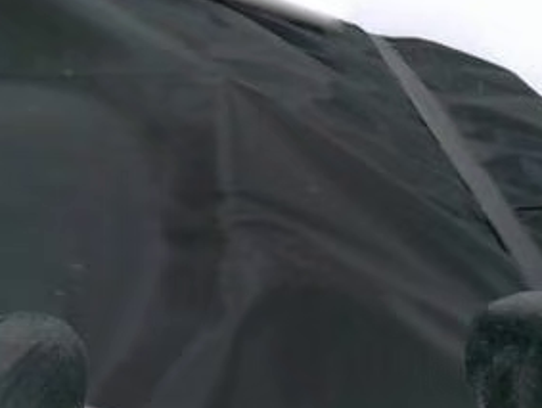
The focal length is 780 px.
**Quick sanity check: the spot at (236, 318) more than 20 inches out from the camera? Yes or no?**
No

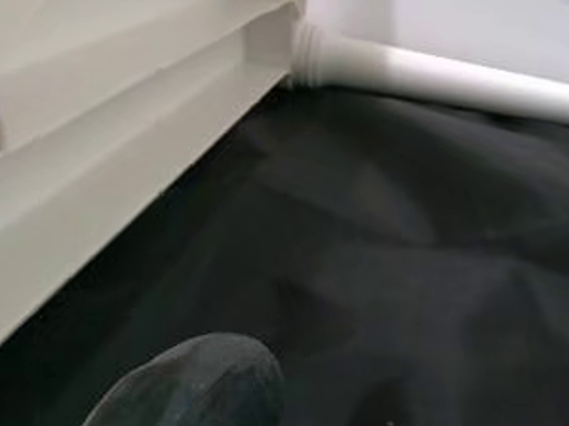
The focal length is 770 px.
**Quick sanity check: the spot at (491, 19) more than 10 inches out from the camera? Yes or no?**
Yes

